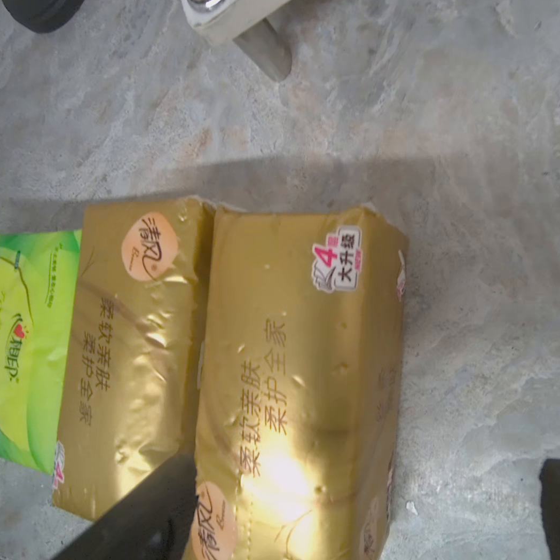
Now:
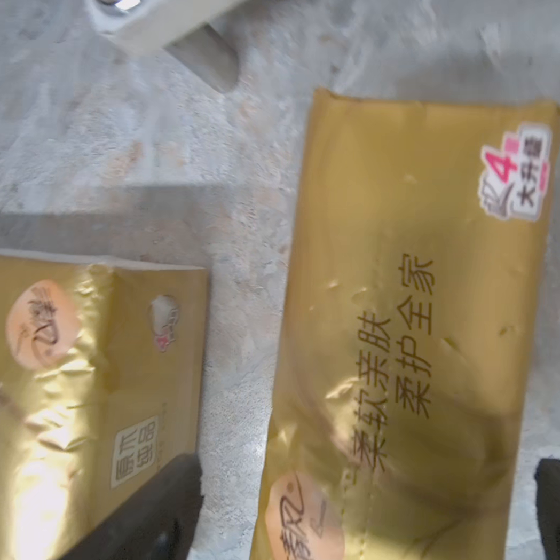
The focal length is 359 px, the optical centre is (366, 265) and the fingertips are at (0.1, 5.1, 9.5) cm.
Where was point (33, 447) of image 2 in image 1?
[142, 343]
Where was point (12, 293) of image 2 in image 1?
[125, 226]
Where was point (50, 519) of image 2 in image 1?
[152, 406]
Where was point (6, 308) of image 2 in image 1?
[121, 237]
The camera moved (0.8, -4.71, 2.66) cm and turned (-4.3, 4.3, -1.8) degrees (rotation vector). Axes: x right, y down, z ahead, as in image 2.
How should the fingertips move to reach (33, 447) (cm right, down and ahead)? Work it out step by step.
In image 1: (142, 343)
Lens distortion: small
With the camera's turn undone = (142, 343) rotated by (4.3, -4.3, 1.8) degrees = (104, 311)
Disparity in y = 311 − 447 = -136 px
Pixels from centre = 311 − 265 = 46 px
Depth = (focal length × move down − pixels from centre × move ahead) / disparity = (359 × (-4.71) − 46 × 2.66) / (-136) = (-1690.89 − 122.36) / (-136) = -1813.25 / (-136) = 13.3 cm
Right of the camera ≈ -12.4 cm
Down from the camera ≈ 6.3 cm
From the fingertips = (right, down, depth) − fingertips = (-12.4, 6.3, 13.3) − (0.1, 5.1, 9.5) = (-12.5, 1.2, 3.8) cm
Between the fingers? no
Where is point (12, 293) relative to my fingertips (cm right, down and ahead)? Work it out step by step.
In image 1: (125, 226)
Lens distortion: small
With the camera's turn undone = (125, 226) rotated by (4.3, -4.3, 1.8) degrees = (82, 187)
Disparity in y = 187 − 293 = -106 px
Pixels from centre = 187 − 265 = -78 px
Depth = (focal length × move down − pixels from centre × move ahead) / disparity = (359 × (-4.71) − (-78) × 2.66) / (-106) = (-1690.89 − (-207.48)) / (-106) = -1483.41 / (-106) = 14.0 cm
Right of the camera = (x − centre x) × depth / focal length = (12 − 366) × 14.0 / 359 = -13.8 cm
Down from the camera = (y − centre y) × depth / focal length = (293 − 265) × 14.0 / 359 = 1.1 cm
From the fingertips = (right, down, depth) − fingertips = (-13.8, 1.1, 14.0) − (0.1, 5.1, 9.5) = (-13.9, -4.0, 4.5) cm
Between the fingers? no
